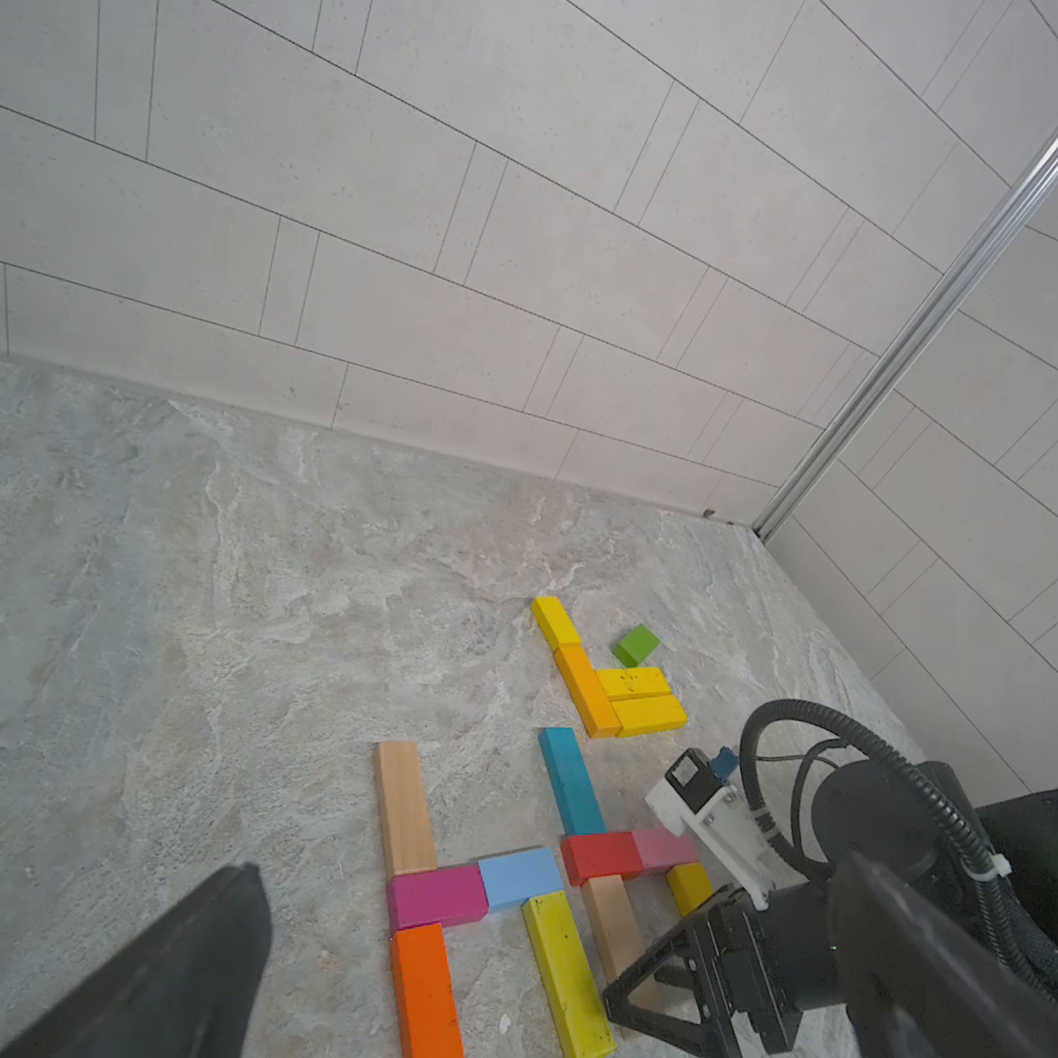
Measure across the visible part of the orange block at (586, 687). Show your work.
True size ≈ 8.8 cm
Edge pixels: (568, 646), (608, 736)
Size in the image = √((608 − 568)² + (736 − 646)²) = 98 px
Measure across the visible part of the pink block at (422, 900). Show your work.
True size ≈ 6.1 cm
Edge pixels: (388, 905), (484, 892)
Size in the image = √((484 − 388)² + (905 − 892)²) = 97 px
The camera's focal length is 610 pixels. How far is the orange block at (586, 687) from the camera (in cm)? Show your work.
Distance from the camera = focal length × true size / size in the image = 610 × 8.8 / 98 = 54.8 cm
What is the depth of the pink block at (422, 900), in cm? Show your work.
Distance from the camera = focal length × true size / size in the image = 610 × 6.1 / 97 = 38.4 cm
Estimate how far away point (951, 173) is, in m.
0.802
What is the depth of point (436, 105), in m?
0.560
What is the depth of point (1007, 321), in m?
0.858
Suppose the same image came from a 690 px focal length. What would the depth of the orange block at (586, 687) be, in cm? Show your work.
Distance from the camera = focal length × true size / size in the image = 690 × 8.8 / 98 = 62.0 cm
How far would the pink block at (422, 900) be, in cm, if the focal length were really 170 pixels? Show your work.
Distance from the camera = focal length × true size / size in the image = 170 × 6.1 / 97 = 10.7 cm
